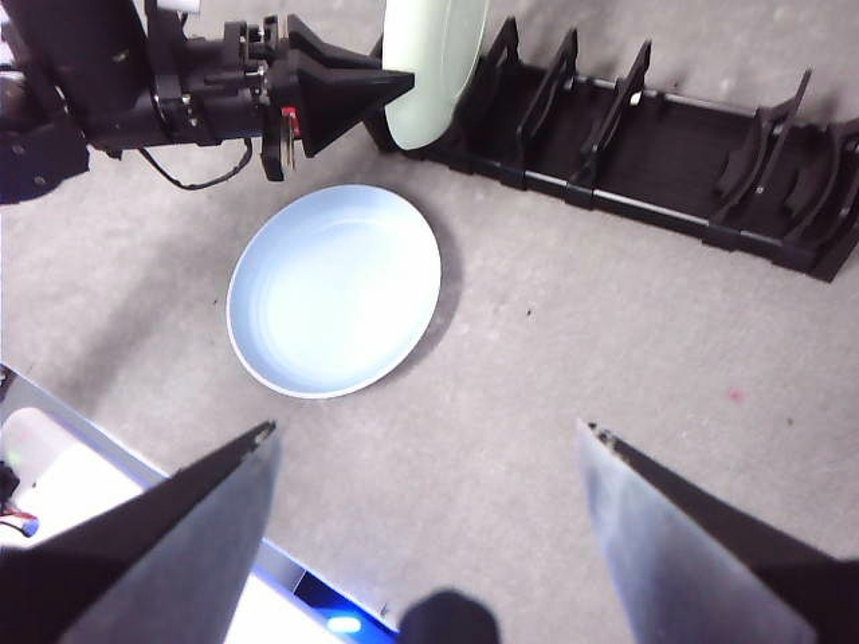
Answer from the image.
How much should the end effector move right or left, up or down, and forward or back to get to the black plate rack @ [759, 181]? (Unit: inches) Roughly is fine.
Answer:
9 in right, 0 in up, 13 in forward.
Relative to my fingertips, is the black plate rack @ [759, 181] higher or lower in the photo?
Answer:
Higher.
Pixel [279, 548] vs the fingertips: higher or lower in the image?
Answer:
Lower.
